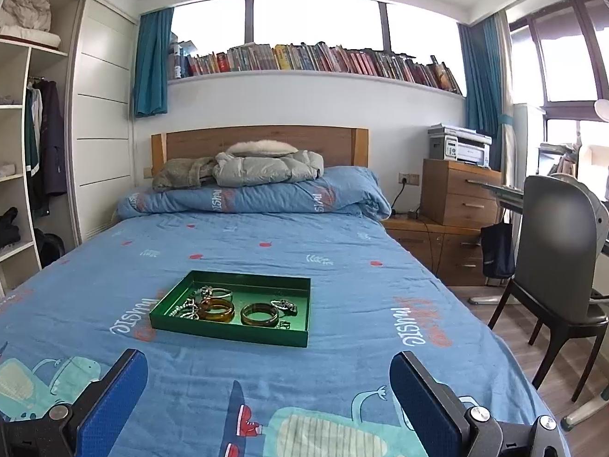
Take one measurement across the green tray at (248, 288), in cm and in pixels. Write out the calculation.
Real size ~ 31.5 cm
Edge pixels: (158, 302), (308, 312)
Size in the image = sqrt((308 - 158)**2 + (312 - 302)**2) = 150 px
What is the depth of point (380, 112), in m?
1.741
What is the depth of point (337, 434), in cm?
31.2
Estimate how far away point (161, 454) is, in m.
0.280
